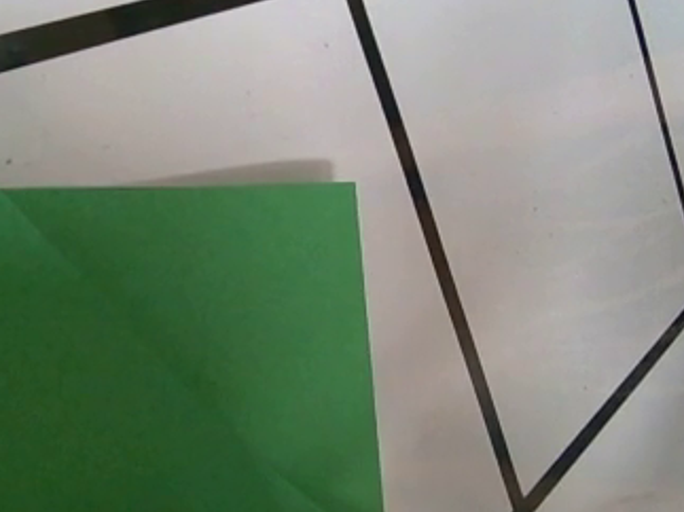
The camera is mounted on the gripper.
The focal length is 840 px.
The camera's distance to point (545, 358) comes out to 16.4 cm.
From the lens, point (106, 424) is about 9.2 cm away.
The image puts point (394, 375) at a depth of 13.2 cm.
Along the camera's viewing axis, point (22, 343) is 8.6 cm out.
